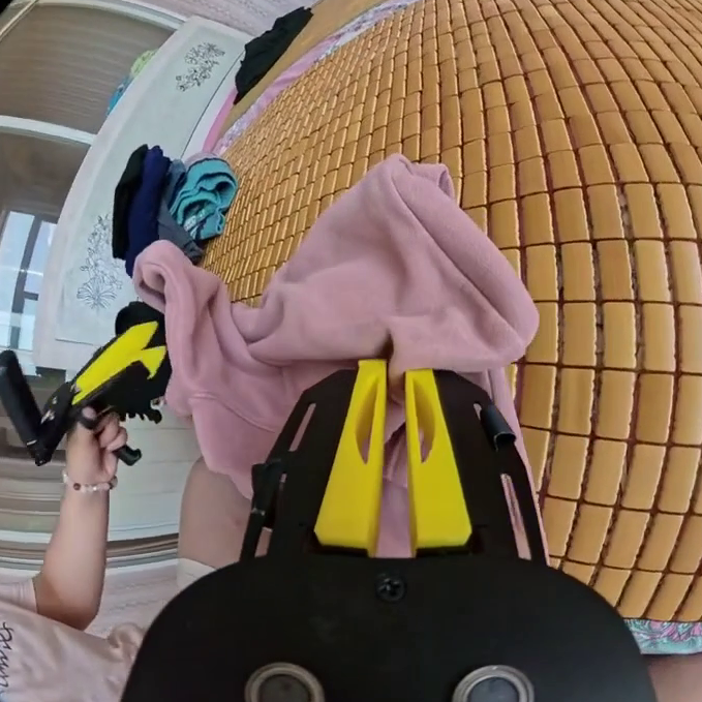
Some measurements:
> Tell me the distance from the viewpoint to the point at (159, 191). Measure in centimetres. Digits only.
62.3
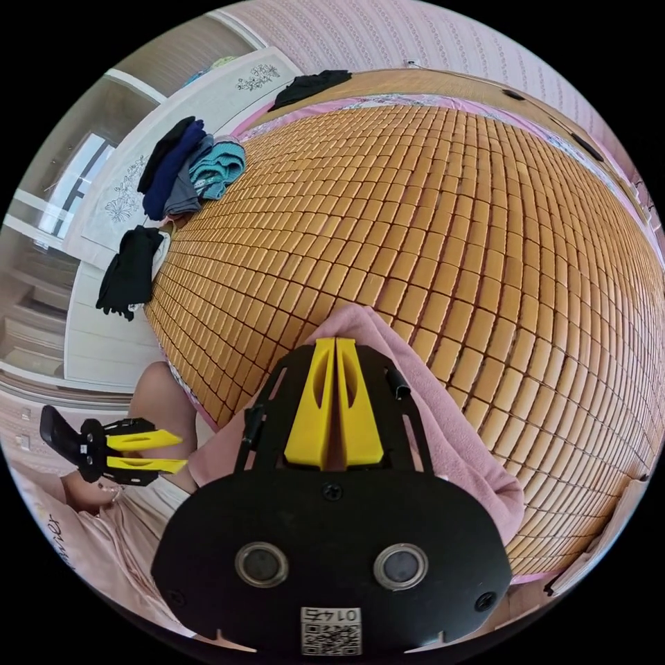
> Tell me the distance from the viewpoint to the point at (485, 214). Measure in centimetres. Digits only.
19.9
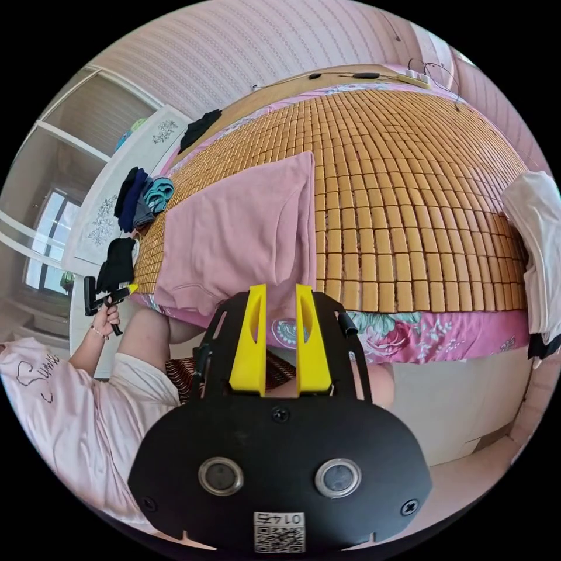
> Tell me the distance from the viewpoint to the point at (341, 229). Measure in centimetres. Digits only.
28.1
